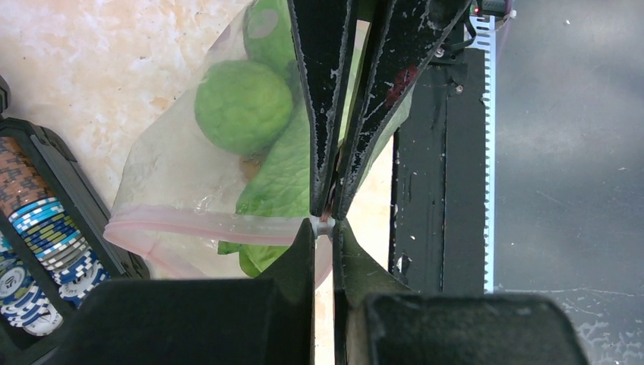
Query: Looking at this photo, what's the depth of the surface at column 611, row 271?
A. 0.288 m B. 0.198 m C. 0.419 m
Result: C
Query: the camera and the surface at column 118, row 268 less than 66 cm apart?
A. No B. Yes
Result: B
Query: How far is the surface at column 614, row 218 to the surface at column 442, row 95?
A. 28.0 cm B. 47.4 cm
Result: A
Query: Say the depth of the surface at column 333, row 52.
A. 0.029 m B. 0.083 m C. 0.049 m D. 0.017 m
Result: B
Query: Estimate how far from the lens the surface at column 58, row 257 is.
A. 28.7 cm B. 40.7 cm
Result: A
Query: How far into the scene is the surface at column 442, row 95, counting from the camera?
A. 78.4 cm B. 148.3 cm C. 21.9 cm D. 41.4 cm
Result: D
